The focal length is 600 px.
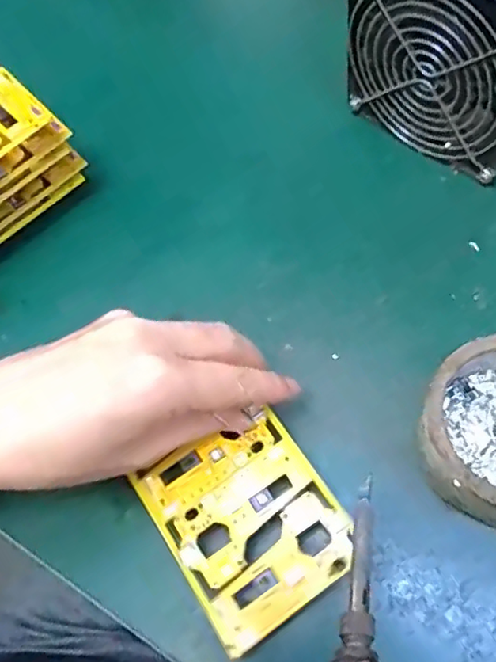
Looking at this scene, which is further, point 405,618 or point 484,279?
point 484,279

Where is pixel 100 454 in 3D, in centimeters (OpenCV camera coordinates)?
(-6.1, 5.1, 25.3)

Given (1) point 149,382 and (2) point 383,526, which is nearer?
(1) point 149,382

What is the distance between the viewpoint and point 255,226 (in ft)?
1.306

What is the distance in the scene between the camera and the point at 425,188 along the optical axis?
384mm

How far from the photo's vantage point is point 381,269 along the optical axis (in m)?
0.365

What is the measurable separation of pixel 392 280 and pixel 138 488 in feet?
0.620

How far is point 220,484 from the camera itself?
0.999 ft

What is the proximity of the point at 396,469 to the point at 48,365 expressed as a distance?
181 millimetres

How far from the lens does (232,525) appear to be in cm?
29.5

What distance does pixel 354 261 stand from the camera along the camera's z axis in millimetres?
371

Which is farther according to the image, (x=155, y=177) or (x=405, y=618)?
(x=155, y=177)

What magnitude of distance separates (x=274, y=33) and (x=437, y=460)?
0.370 m

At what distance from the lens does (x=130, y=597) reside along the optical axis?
1.014 feet

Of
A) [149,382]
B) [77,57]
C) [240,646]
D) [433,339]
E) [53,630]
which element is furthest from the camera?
[77,57]

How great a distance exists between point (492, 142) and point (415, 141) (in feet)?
0.187

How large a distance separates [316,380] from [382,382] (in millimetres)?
38

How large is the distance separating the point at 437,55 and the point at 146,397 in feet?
0.821

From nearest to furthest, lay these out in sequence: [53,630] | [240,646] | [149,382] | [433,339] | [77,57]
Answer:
[149,382] < [240,646] < [433,339] < [53,630] < [77,57]

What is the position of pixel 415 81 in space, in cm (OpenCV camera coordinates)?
(10.1, -14.9, 35.3)

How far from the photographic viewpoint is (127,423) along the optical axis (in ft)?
0.817

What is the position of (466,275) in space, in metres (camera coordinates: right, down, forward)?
(0.133, -0.033, 0.355)

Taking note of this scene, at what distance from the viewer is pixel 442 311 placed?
348 mm
